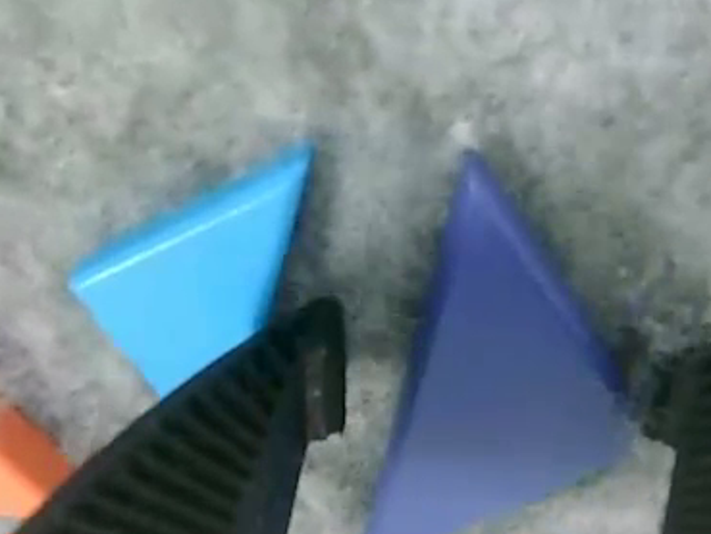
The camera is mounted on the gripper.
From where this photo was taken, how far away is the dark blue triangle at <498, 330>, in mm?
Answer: Depth: 110 mm.
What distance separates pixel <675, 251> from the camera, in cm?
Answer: Looks like 10.9 cm.
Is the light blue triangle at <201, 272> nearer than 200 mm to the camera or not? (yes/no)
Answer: yes
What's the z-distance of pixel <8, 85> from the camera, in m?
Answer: It's about 0.105 m away.
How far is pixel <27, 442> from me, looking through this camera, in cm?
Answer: 12.8 cm from the camera.
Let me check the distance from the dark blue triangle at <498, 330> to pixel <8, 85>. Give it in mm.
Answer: It's about 66 mm.
